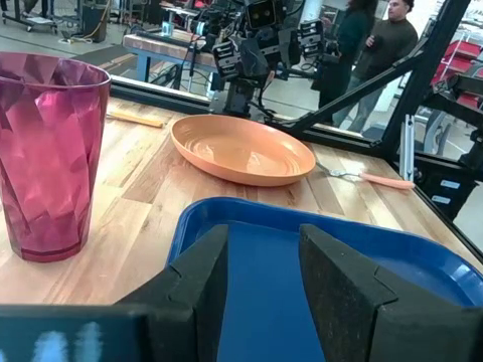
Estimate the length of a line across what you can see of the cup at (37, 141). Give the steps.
Actual size ≈ 17.2 cm
Edge pixels: (37, 55), (37, 260)
Apparent size = 260 − 55 = 205 px
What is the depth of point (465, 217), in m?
2.674
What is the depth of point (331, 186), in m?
0.562
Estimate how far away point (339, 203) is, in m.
0.514
